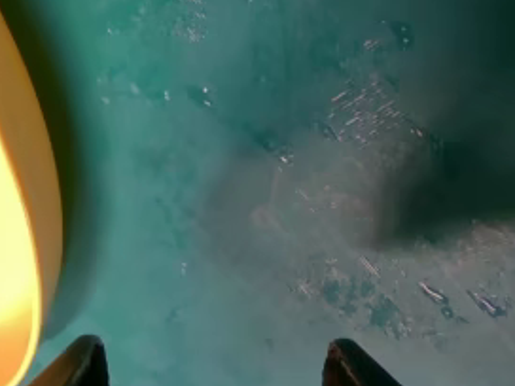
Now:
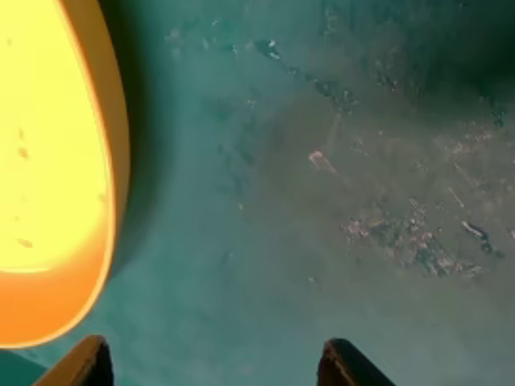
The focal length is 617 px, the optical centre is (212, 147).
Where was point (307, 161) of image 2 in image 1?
[250, 216]
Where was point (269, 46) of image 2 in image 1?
[202, 93]
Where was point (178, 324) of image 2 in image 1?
[129, 382]
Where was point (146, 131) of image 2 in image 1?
[80, 181]
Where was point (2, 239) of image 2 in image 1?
out of view
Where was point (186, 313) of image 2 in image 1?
[136, 371]
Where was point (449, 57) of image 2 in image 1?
[395, 107]
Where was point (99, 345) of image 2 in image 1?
on the gripper
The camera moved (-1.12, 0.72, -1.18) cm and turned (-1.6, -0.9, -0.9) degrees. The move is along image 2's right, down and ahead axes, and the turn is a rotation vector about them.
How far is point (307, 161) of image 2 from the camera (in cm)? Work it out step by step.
In image 1: (250, 216)
Lens distortion: small
Corrected for the turn = (250, 216) rotated by (1.6, 0.9, 0.9) degrees = (259, 199)
Shift in x = 259 - 307 = -48 px
Pixels from centre = 259 - 212 = 47 px
Depth = (focal length × move right - pixels from centre × move ahead) / shift = (617 × (-1.12) - 47 × (-1.18)) / (-48) = (-691.04 - (-55.46)) / (-48) = -635.58 / (-48) = 13.2 cm
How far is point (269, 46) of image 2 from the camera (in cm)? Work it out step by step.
In image 1: (202, 93)
Lens distortion: small
Corrected for the turn = (202, 93) rotated by (1.6, 0.9, 0.9) degrees = (213, 76)
Shift in x = 213 - 269 = -56 px
Pixels from centre = 213 - 212 = 1 px
Depth = (focal length × move right - pixels from centre × move ahead) / shift = (617 × (-1.12) - 1 × (-1.18)) / (-56) = (-691.04 - (-1.18)) / (-56) = -689.86 / (-56) = 12.3 cm
